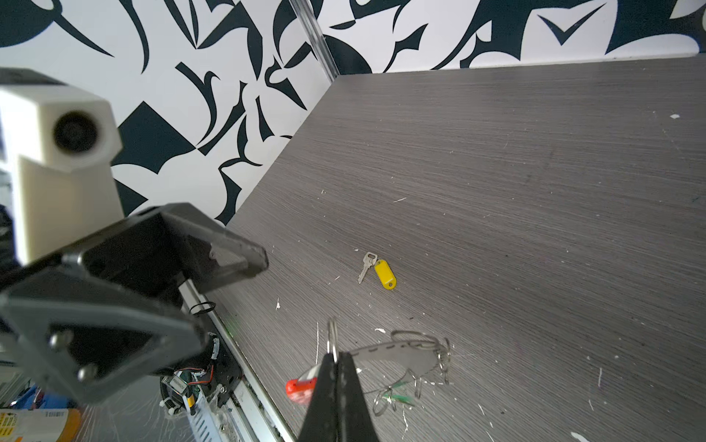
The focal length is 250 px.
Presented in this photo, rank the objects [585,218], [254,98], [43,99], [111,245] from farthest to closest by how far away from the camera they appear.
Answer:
[254,98] → [585,218] → [111,245] → [43,99]

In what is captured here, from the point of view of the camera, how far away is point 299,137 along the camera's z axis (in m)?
0.733

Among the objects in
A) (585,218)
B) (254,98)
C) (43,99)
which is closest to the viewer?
(43,99)

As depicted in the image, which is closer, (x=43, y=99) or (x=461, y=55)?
(x=43, y=99)

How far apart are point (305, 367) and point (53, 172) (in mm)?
362

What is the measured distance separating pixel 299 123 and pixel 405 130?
16.52 inches

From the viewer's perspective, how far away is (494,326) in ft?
0.977

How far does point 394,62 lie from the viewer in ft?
2.212

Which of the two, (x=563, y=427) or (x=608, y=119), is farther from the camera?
(x=608, y=119)

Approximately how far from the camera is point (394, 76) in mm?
663

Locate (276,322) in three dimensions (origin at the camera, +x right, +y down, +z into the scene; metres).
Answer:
(-0.109, 0.168, 0.450)

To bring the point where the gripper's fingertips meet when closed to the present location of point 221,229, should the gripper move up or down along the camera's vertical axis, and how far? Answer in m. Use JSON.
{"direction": "up", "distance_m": 0.047}

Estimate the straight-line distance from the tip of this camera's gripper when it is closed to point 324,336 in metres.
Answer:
0.321

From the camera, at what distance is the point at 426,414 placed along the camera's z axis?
288 mm

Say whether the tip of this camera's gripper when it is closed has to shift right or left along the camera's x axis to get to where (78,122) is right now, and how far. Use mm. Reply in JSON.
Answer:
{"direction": "left", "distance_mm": 125}

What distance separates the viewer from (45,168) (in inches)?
4.57

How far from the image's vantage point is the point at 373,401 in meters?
0.318

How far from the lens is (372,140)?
573 millimetres

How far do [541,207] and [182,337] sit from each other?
42.4 centimetres

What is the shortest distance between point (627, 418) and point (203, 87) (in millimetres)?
859

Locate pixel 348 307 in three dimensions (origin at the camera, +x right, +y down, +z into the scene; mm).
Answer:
(18, 127, 399)

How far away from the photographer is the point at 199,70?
1.968ft

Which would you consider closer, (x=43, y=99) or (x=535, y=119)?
(x=43, y=99)

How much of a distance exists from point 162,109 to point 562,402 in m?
0.821

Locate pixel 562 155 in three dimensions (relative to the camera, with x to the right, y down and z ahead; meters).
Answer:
(0.329, -0.093, 0.359)

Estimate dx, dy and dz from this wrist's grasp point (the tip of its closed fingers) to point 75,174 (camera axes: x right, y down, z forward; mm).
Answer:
(-136, -75, 35)

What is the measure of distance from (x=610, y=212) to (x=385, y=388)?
34.5 centimetres
